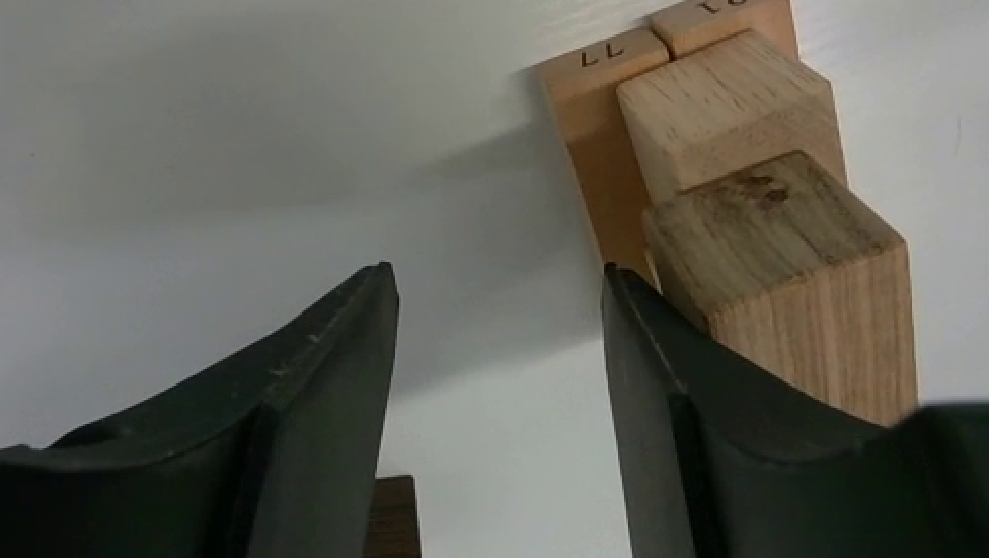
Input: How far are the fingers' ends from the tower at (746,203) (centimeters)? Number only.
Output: 5.1
